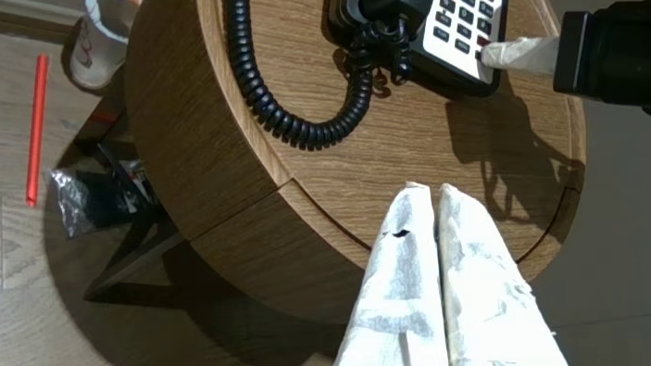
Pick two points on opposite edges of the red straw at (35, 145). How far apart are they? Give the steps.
Real size ≈ 23.4 cm
Endpoints: (30, 206), (43, 54)
Size in pixels = √((43 - 30)² + (206 - 54)²) = 153 px
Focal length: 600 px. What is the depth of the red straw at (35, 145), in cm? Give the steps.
Depth = focal length · real size / size in pixels = 600 · 23.4 / 153 = 91.8 cm
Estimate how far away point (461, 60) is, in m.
0.470
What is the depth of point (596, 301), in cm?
110.4
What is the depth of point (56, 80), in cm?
91.4
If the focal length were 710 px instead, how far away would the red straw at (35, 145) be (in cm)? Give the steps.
Depth = focal length · real size / size in pixels = 710 · 23.4 / 153 = 108.6 cm
